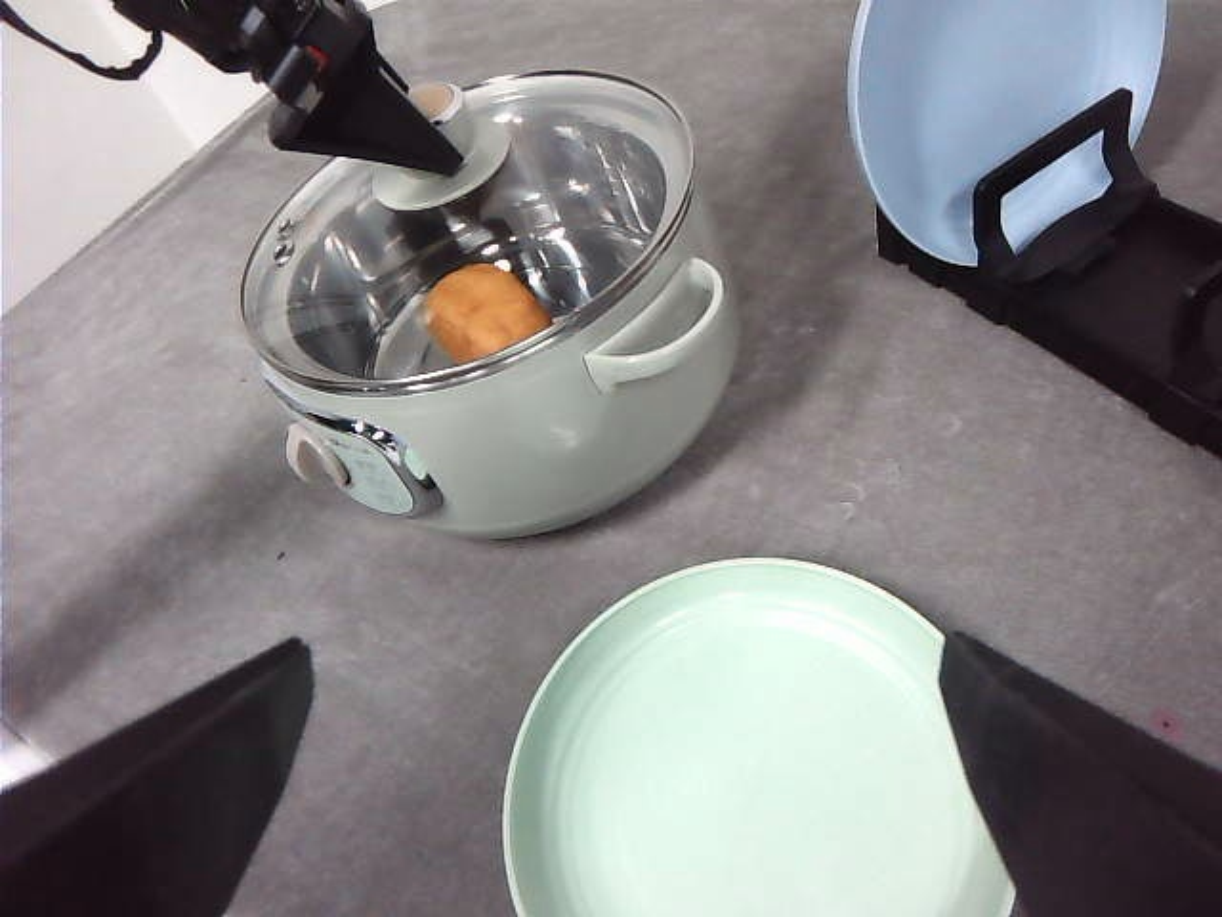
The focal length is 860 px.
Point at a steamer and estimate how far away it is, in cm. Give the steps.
Pixel: (518, 449)
Opposite edges: (263, 371), (710, 249)
Span in the image = sqrt((710 - 263)^2 + (371 - 249)^2) = 463 px
True span: about 22.0 cm
Distance from the camera = focal length * true span / span in the image = 860 * 22.0 / 463 = 40.9 cm
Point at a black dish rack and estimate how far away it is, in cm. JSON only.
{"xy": [1108, 316], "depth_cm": 45.4}
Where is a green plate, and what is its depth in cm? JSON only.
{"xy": [755, 755], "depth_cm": 36.4}
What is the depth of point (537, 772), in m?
0.37
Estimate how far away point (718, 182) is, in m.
0.63
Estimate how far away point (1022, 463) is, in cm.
42.4
